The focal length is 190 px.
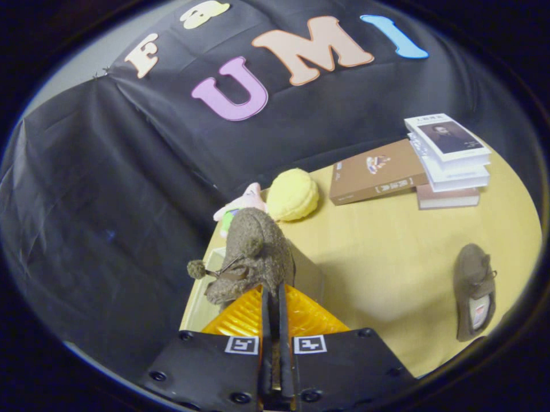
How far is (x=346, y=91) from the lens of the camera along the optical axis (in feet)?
1.785

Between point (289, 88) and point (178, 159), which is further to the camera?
point (178, 159)

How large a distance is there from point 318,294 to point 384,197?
1.050ft

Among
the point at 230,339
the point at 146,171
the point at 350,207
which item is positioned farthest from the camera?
the point at 146,171

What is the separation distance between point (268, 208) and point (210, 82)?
673 mm

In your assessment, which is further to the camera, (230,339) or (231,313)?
(231,313)

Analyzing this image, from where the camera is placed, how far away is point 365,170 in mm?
471

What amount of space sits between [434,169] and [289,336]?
0.475m

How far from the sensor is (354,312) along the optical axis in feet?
0.958

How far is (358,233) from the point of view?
1.361ft

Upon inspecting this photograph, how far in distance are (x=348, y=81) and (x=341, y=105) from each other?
0.123 meters

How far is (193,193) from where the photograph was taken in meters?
0.891

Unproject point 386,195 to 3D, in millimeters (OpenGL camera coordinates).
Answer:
(292, 35, -433)

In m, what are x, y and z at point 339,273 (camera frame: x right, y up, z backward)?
(0.143, -0.171, -0.373)

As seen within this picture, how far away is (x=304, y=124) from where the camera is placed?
2.338ft

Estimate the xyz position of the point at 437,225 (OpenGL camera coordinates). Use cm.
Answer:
(36.0, -4.5, -29.8)

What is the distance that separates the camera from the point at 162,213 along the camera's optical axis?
71.3 centimetres

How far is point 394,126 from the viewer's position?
59.4 cm

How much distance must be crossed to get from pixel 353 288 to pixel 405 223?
20.7 centimetres

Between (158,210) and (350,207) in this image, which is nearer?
(350,207)

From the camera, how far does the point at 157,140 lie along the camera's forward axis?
0.779 metres

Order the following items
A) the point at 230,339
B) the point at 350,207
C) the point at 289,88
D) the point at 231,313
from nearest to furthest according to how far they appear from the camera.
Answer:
1. the point at 230,339
2. the point at 231,313
3. the point at 350,207
4. the point at 289,88

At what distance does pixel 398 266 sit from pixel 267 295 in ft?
1.070
